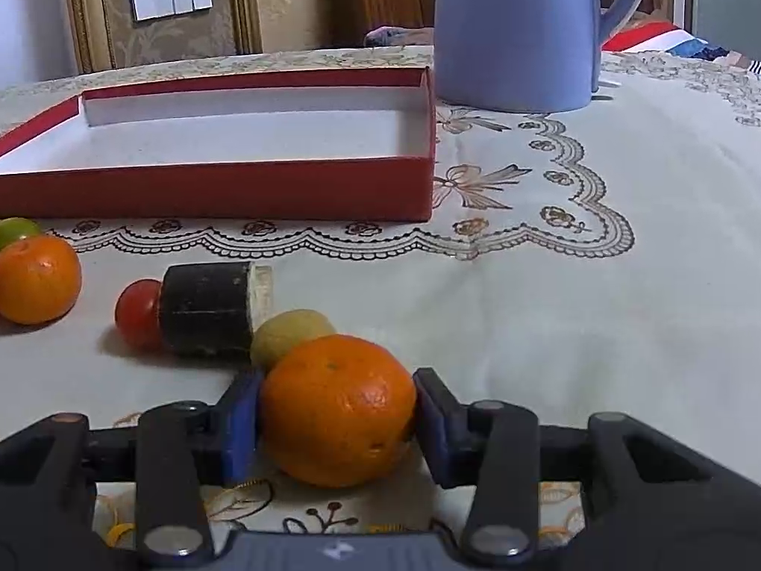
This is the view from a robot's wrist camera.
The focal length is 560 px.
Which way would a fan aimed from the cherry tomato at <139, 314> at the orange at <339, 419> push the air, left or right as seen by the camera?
right

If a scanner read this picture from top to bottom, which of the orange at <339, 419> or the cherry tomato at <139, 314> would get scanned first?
the cherry tomato

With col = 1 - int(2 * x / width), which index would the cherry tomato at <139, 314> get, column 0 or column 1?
column 1

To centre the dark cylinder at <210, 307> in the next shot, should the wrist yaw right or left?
left

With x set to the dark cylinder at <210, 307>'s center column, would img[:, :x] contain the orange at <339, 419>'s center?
no

